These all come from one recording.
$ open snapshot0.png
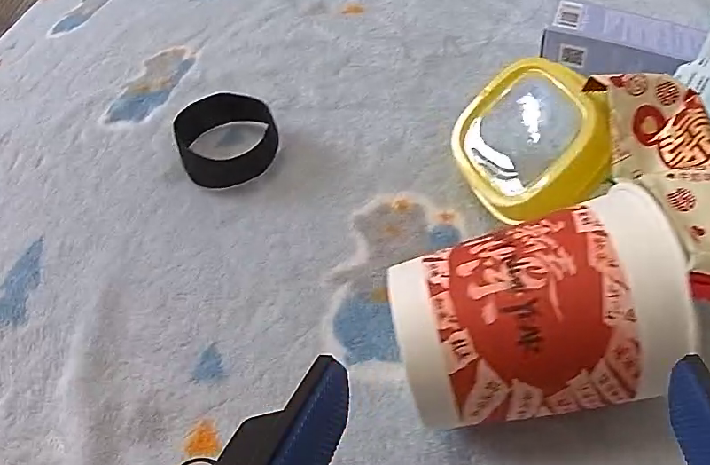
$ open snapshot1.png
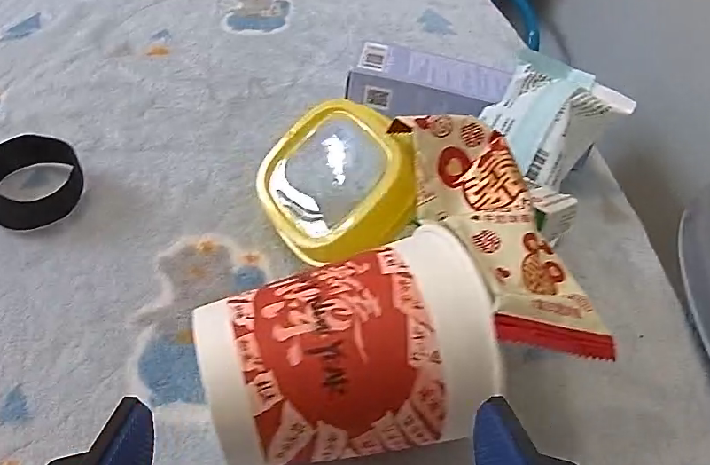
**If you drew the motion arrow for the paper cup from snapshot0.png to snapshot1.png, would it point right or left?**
left

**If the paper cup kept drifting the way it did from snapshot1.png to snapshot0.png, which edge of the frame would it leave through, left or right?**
right

